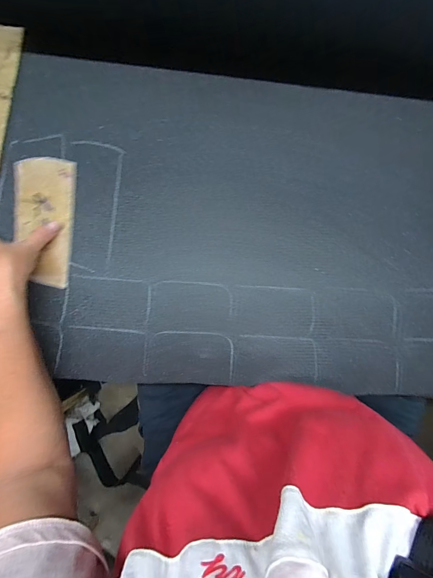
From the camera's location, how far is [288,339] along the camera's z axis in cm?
36.9

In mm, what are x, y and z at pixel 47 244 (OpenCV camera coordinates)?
(-215, -57, 371)

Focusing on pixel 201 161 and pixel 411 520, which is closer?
pixel 411 520

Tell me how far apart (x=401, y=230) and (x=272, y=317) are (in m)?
0.215

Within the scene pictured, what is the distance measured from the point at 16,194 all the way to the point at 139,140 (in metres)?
0.177

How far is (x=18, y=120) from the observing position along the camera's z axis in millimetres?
393

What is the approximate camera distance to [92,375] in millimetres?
367

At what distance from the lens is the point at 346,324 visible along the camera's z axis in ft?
1.214

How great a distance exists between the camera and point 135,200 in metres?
0.388

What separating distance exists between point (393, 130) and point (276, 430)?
415 millimetres

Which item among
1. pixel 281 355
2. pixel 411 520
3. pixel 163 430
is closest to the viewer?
pixel 411 520

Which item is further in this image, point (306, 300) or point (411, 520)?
point (306, 300)

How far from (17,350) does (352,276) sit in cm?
40.0

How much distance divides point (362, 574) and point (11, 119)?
57.2cm

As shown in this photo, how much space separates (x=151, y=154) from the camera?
1.284 ft

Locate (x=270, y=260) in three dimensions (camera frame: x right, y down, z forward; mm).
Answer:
(72, -38, 377)

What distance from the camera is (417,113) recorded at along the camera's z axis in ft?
1.277

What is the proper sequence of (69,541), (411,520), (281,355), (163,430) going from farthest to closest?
(163,430), (281,355), (69,541), (411,520)

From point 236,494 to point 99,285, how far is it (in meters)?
0.282

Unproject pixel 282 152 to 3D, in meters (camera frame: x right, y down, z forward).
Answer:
(0.091, -0.188, 0.388)

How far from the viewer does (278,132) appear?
0.390 m

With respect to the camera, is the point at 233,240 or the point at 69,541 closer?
the point at 69,541

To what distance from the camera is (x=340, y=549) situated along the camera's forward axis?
0.534 ft
